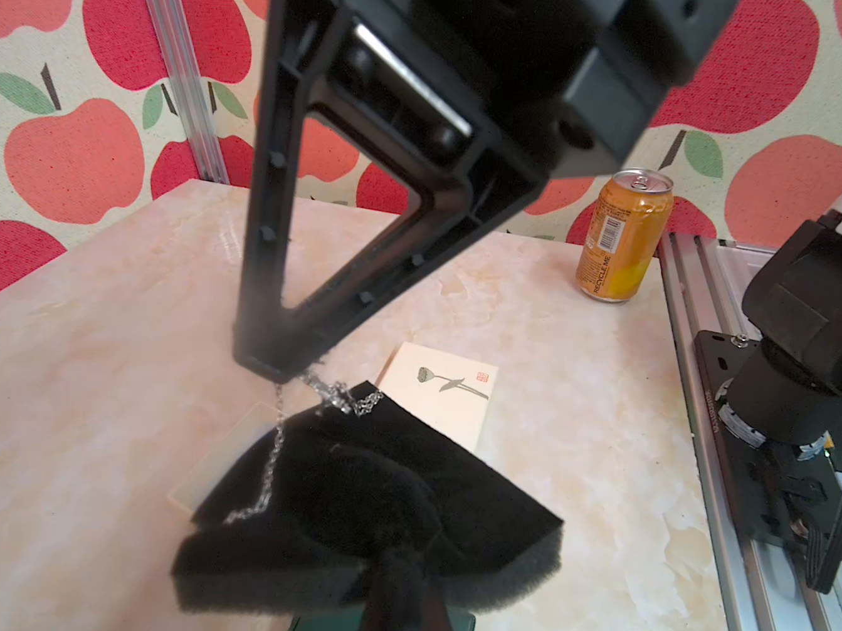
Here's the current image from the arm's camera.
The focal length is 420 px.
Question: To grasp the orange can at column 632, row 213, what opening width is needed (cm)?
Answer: Roughly 6.4cm.

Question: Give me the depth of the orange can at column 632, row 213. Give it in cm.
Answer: Roughly 38.8cm.

